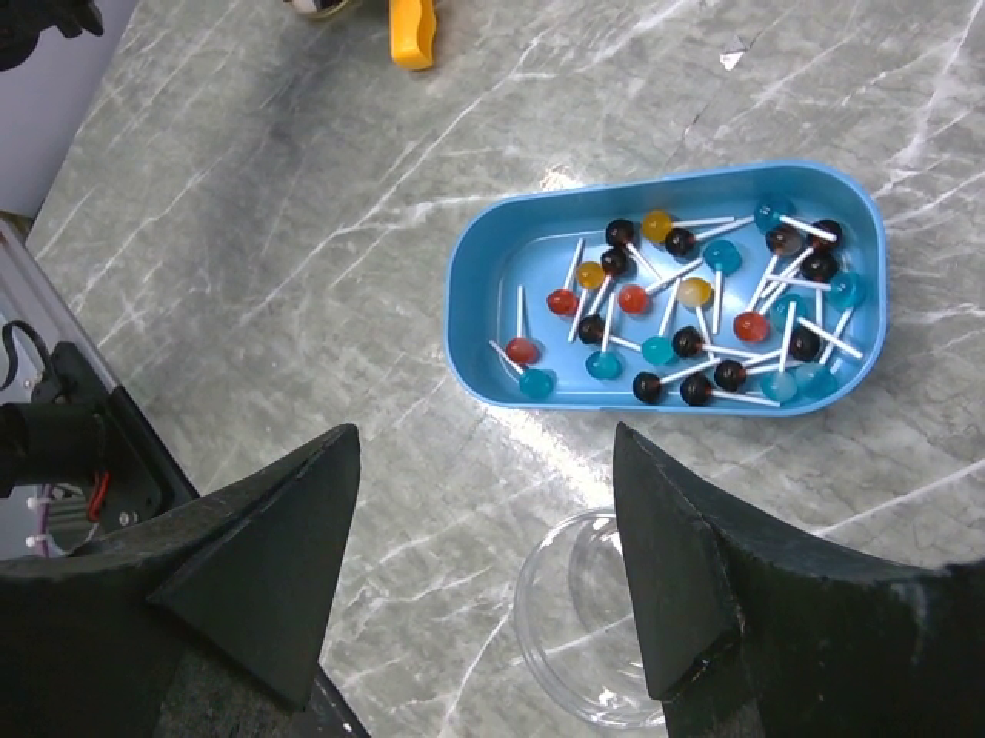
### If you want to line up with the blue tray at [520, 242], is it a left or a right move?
Right

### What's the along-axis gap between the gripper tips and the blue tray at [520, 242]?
0.178 metres

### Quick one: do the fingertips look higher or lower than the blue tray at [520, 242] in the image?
Lower

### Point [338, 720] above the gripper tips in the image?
No

